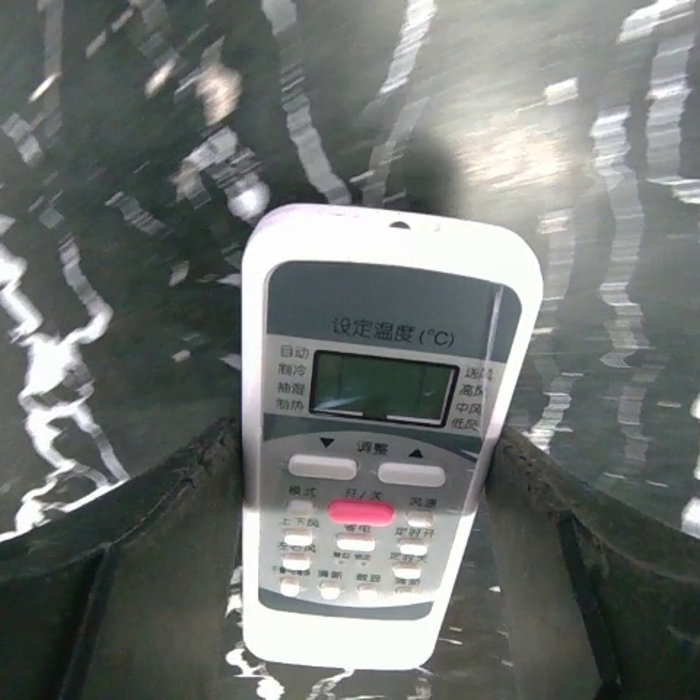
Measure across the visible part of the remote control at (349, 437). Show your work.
Real span ~ 5.3 cm
Edge pixels: (241, 431), (495, 447)
Apparent span = sqrt((495 - 241)**2 + (447 - 431)**2) = 255 px
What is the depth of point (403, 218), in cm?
11.0
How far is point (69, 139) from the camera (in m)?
0.122
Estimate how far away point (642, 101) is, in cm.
13.3
